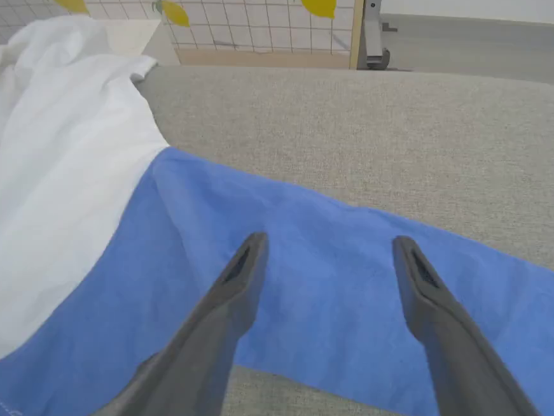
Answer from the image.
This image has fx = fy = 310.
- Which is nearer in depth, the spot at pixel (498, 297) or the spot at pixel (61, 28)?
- Looks like the spot at pixel (498, 297).
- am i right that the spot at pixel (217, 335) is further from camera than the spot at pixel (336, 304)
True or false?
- False
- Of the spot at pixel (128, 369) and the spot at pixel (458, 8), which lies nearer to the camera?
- I'd say the spot at pixel (128, 369).
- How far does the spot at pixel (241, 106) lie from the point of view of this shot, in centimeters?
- It's about 27.7 cm away.
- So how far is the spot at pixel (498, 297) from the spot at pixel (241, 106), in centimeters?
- They're about 23.9 cm apart.
